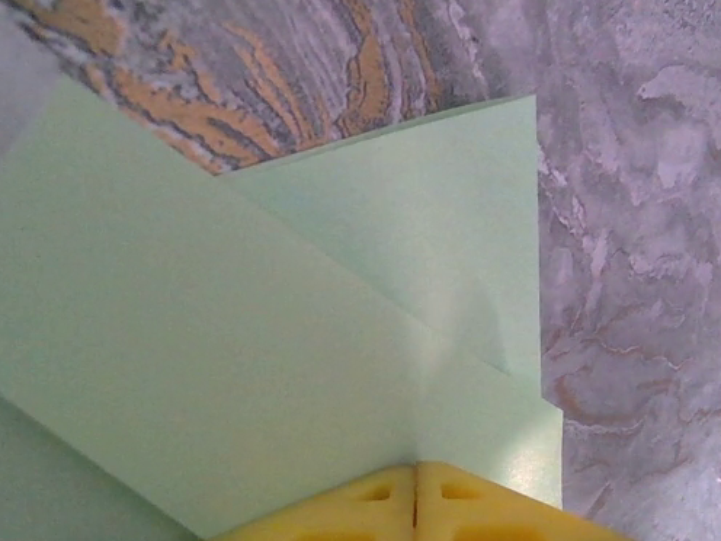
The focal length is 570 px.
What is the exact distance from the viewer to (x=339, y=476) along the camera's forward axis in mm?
78

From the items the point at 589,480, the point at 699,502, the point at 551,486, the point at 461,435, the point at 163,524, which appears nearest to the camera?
the point at 163,524

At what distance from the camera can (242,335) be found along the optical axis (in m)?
0.064

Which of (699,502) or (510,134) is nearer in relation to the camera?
(510,134)

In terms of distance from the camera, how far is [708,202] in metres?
0.142

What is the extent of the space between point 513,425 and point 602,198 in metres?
0.048

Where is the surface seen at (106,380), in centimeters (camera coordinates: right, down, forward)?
(-2.5, 1.1, 5.7)

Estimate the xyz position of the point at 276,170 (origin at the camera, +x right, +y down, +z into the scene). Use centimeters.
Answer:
(-0.9, -1.1, 6.5)

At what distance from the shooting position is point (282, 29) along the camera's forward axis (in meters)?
0.063

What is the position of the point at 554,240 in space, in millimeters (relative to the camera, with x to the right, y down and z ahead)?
(36, -5, 103)

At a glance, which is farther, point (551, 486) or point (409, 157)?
point (551, 486)

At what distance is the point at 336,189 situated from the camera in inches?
2.73

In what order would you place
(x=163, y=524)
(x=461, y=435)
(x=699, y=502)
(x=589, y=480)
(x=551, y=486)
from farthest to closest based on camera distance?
1. (x=699, y=502)
2. (x=589, y=480)
3. (x=551, y=486)
4. (x=461, y=435)
5. (x=163, y=524)

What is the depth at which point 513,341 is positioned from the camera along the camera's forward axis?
0.322ft

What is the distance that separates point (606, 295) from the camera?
0.120 metres

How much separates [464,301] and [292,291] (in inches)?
1.25

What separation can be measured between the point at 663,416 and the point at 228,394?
5.52 inches

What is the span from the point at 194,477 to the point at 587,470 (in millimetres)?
104

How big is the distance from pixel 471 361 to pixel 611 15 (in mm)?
66

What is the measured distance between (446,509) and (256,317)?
0.035m

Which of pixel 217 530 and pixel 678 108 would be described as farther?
pixel 678 108

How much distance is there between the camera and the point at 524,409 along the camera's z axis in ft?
0.336

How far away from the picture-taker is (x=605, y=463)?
13.9 centimetres
